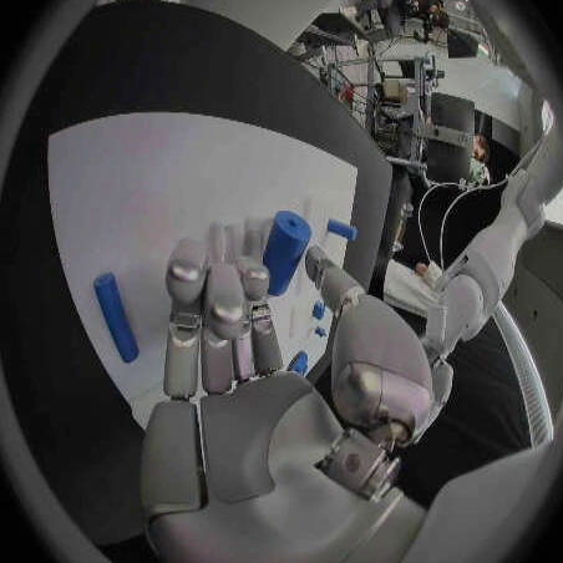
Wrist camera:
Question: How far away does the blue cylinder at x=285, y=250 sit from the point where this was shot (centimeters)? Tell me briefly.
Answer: Looks like 13 centimetres.

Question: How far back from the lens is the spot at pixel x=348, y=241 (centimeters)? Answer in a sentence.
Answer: Its depth is about 32 centimetres.

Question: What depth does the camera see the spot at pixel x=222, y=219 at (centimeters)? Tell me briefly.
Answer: Looks like 12 centimetres.

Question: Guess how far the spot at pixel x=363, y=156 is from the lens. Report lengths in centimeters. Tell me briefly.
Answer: 27 centimetres, roughly.

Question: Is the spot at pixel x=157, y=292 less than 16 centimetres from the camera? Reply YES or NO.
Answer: YES

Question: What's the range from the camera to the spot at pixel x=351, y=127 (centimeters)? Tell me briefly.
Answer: Close to 21 centimetres.

